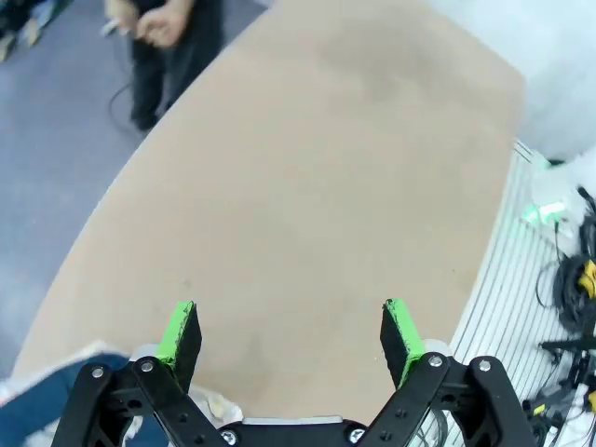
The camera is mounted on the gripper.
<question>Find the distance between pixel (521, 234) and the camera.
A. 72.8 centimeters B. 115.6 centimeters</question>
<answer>A. 72.8 centimeters</answer>
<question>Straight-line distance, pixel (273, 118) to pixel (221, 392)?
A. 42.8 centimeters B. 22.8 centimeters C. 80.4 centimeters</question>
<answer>A. 42.8 centimeters</answer>
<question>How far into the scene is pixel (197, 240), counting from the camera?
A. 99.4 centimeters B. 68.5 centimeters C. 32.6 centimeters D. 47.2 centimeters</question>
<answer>D. 47.2 centimeters</answer>
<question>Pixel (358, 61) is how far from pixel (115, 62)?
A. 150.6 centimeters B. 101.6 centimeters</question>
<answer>A. 150.6 centimeters</answer>
